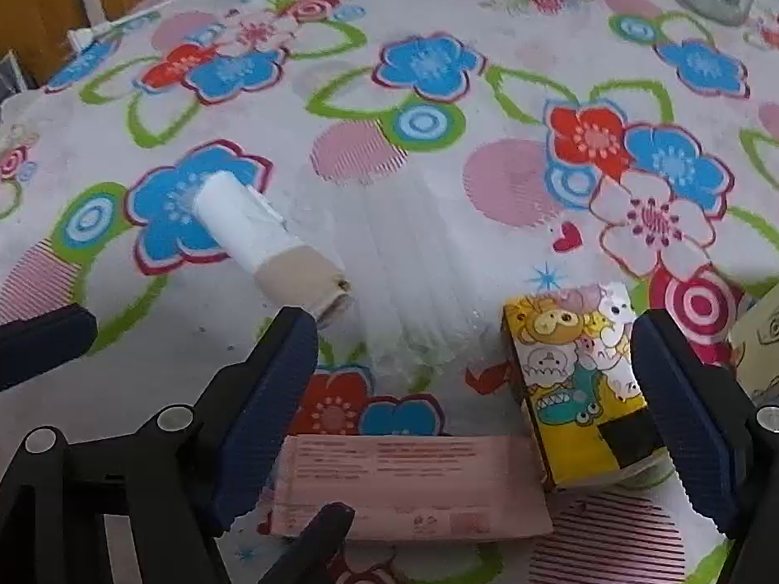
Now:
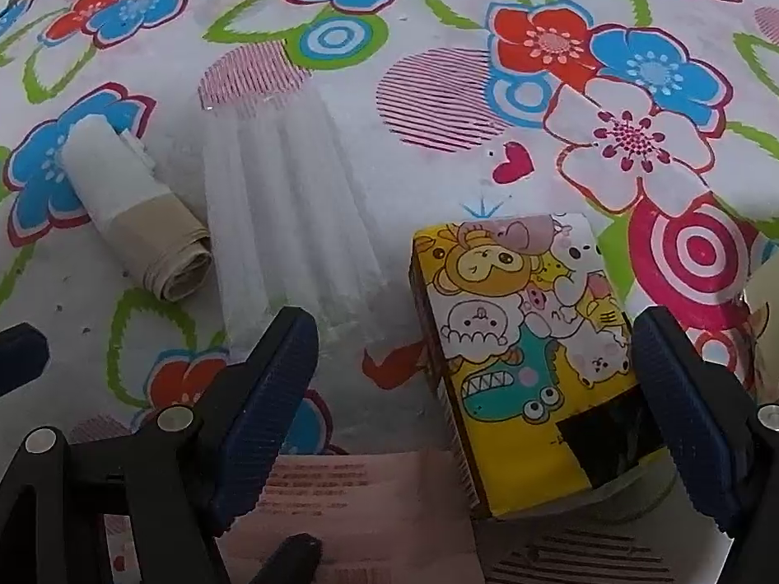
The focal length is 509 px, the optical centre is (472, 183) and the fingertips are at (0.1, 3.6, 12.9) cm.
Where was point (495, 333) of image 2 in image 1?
[558, 369]
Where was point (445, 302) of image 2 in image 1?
[525, 349]
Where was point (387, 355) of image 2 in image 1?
[482, 371]
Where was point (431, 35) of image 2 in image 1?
[501, 127]
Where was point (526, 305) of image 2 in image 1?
[580, 349]
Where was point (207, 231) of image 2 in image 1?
[344, 277]
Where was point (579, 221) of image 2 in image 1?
[618, 287]
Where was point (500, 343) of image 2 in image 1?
[561, 375]
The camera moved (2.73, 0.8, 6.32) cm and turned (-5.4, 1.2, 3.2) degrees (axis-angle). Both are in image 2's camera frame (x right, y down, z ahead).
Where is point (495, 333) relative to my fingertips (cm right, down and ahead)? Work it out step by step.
Match in image 1: (558, 369)
Lens distortion: too large to triangulate
Depth by eye ≈ 11.3 cm
Right of the camera = (x − centre x) × depth ÷ focal length = (495 − 472) × 11.3 ÷ 509 = 0.5 cm
Down from the camera = (y − centre y) × depth ÷ focal length = (333 − 183) × 11.3 ÷ 509 = 3.3 cm
Offset = (right, down, depth) − fingertips = (0.5, 3.3, 11.3) − (0.1, 3.6, 12.9) = (0.4, -0.3, -1.6) cm
Is that point where the fingertips would close? yes
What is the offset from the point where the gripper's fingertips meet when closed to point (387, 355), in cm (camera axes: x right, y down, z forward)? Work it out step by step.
Match in image 1: (482, 371)
Lens distortion: small
Corrected for the turn = (482, 371) rotated by (5.4, -1.2, -3.2) degrees = (480, 318)
Parallax in x = 480 − 387 = 93 px
Pixels from centre = 480 − 472 = 8 px
Depth = (focal length × move right − pixels from centre × move ahead) ÷ parallax = (509 × 2.73 − 8 × 6.32) ÷ 93 = (1389.57 − 50.56) ÷ 93 = 1339.01 ÷ 93 = 14.4 cm
Right of the camera ≈ -2.5 cm
Down from the camera ≈ 5.1 cm
Offset = (right, down, depth) − fingertips = (-2.5, 5.1, 14.4) − (0.1, 3.6, 12.9) = (-2.6, 1.5, 1.5) cm
Is that point where the fingertips would close? no
